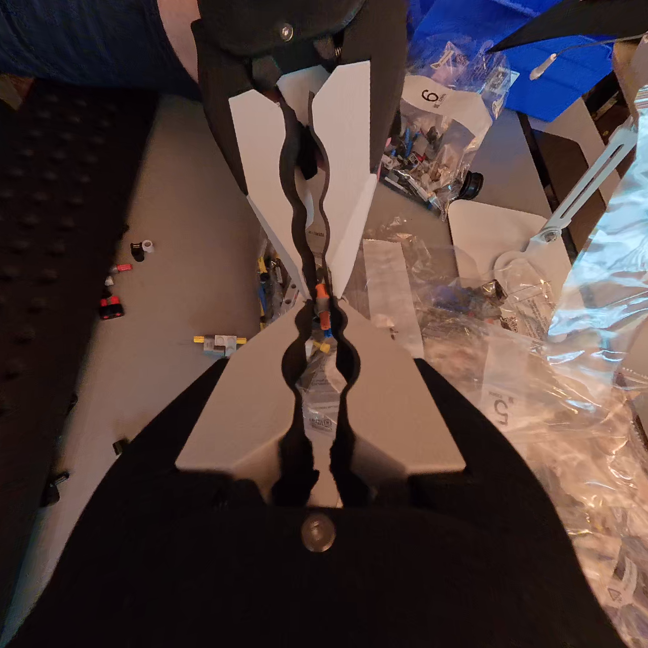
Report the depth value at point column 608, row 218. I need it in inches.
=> 5.8 inches.
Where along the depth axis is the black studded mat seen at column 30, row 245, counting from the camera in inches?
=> 8.1 inches.
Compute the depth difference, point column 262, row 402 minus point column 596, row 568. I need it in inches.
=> -4.3 inches.
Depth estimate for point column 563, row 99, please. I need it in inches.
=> 18.2 inches.
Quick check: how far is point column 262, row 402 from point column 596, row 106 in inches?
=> 110.8 inches.
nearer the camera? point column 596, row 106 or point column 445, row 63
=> Point column 445, row 63.
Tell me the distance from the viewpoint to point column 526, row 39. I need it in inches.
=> 13.0 inches.
